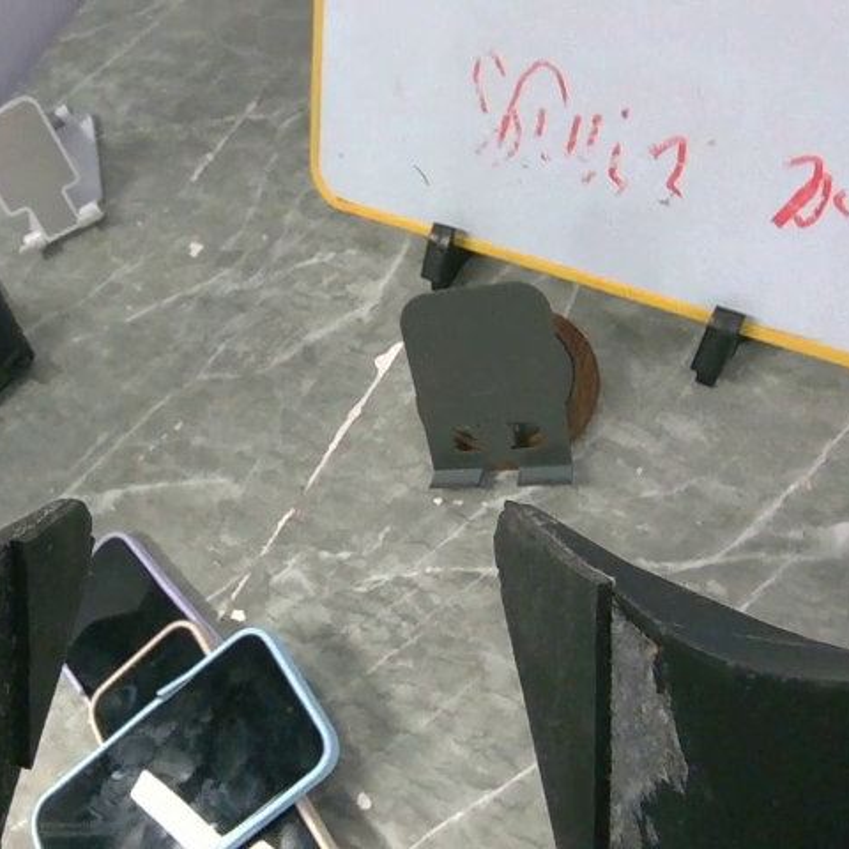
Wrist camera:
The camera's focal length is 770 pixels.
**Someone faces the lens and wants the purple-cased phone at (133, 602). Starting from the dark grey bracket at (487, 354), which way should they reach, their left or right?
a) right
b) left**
a

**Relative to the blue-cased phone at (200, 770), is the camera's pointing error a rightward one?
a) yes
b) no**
a

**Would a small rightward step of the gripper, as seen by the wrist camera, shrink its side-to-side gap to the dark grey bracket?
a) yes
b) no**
a

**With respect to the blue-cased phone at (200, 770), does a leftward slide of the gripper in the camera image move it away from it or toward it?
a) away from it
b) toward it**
b

